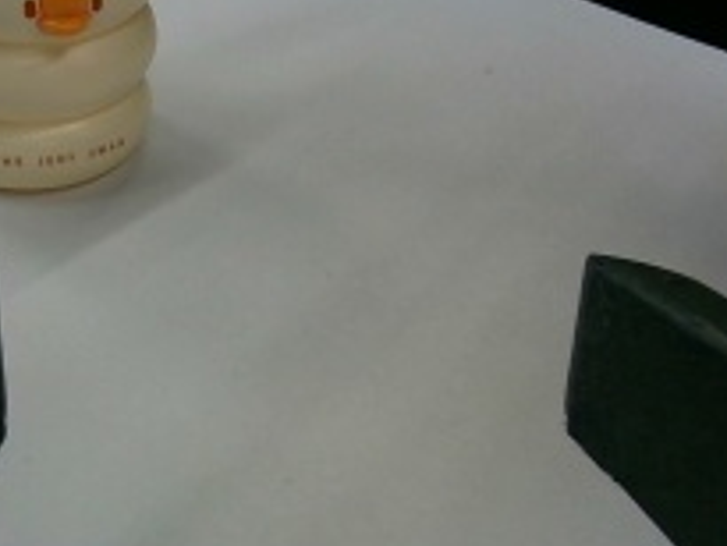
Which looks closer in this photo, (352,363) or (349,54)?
(352,363)

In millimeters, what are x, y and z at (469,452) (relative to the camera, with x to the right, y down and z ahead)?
(32, 57, 256)

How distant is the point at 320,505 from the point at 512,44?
1.162 ft

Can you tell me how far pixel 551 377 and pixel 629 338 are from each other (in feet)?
0.654

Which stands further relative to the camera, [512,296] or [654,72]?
[654,72]

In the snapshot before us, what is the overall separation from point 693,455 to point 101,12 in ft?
0.754

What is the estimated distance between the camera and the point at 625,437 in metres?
0.095

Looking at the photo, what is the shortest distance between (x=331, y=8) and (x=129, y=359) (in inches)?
12.14

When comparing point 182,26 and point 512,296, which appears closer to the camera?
point 512,296

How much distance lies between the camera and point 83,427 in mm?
224

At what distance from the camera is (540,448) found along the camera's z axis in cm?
26.4

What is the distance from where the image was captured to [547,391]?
28.3 centimetres

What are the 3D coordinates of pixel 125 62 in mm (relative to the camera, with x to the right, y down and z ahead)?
(-90, -80, 277)

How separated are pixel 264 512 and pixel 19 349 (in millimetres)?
95

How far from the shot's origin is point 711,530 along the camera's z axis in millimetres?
86

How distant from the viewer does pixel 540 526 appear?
243mm

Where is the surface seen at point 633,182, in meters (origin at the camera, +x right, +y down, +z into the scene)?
(0.128, -0.045, 0.402)

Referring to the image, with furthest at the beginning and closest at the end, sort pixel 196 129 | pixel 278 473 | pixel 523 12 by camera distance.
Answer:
pixel 523 12, pixel 196 129, pixel 278 473

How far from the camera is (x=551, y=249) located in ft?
1.134

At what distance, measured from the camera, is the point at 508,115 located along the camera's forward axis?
426mm

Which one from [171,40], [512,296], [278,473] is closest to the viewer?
[278,473]

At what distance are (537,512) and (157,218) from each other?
17.2cm

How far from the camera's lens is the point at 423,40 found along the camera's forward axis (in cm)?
47.1
